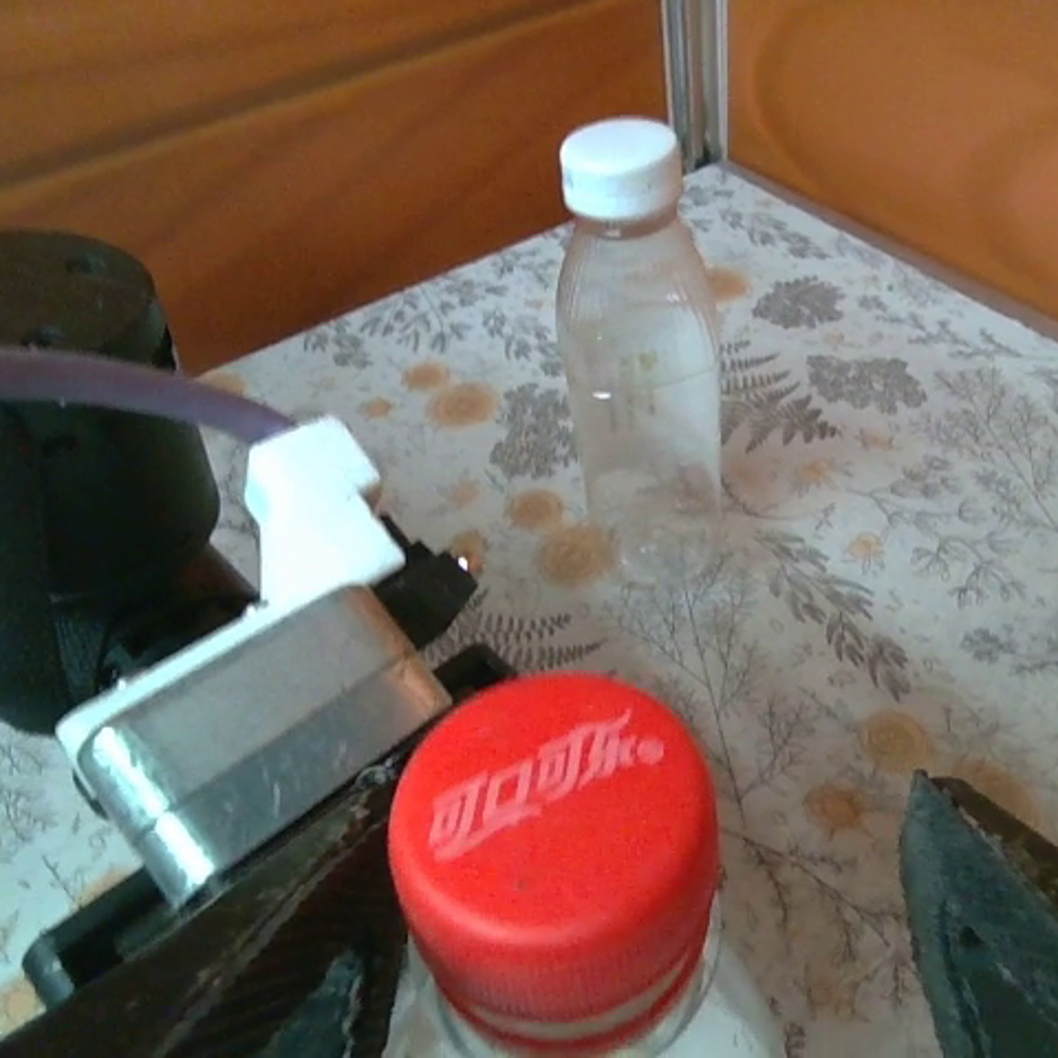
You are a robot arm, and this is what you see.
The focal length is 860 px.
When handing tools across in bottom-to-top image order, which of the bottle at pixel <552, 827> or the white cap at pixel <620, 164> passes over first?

The bottle

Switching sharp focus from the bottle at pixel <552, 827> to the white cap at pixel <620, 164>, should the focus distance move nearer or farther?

Farther

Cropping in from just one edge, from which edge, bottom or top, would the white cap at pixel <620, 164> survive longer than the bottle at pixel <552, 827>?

Bottom

